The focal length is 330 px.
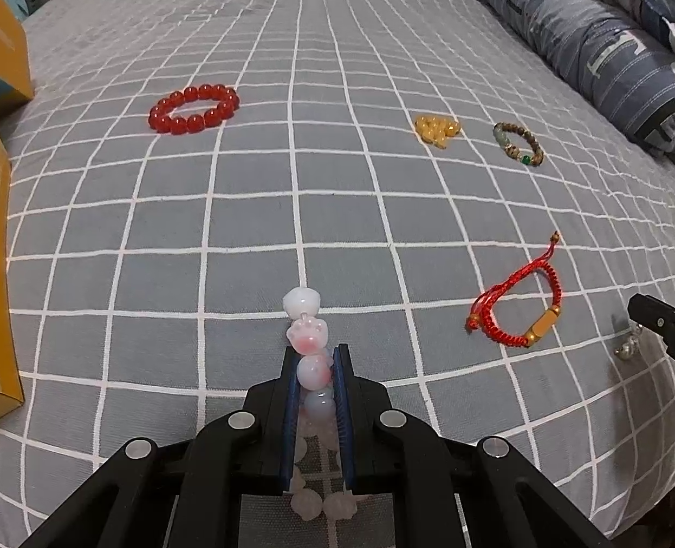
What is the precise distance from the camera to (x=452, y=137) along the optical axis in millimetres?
252

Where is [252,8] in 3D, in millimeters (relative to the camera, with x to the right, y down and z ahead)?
(-141, -476, 439)

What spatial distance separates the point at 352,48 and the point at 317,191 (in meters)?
0.285

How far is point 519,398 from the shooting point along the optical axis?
0.143 metres

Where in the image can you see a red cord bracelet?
(521, 310)

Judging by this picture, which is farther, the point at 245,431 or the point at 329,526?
the point at 329,526

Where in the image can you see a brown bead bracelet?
[519, 143]

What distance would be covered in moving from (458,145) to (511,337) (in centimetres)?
16.3

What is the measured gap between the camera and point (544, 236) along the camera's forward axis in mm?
210

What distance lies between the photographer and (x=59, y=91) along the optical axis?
0.816 feet

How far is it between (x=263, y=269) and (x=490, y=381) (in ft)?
0.416

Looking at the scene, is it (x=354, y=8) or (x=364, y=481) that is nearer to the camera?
(x=364, y=481)

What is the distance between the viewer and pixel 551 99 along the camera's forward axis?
0.387 meters

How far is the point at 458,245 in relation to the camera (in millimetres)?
189

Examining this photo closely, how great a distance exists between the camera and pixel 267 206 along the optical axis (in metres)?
0.182

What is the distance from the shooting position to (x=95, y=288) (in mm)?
143

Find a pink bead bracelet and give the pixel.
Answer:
(310, 335)

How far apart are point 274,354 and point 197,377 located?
0.118 ft

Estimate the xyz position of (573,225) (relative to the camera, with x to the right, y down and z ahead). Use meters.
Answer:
(0.198, -0.041, 0.226)

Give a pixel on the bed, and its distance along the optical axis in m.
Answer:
(372, 226), 0.185 m

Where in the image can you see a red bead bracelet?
[194, 109]

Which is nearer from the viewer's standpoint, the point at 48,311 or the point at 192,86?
the point at 48,311
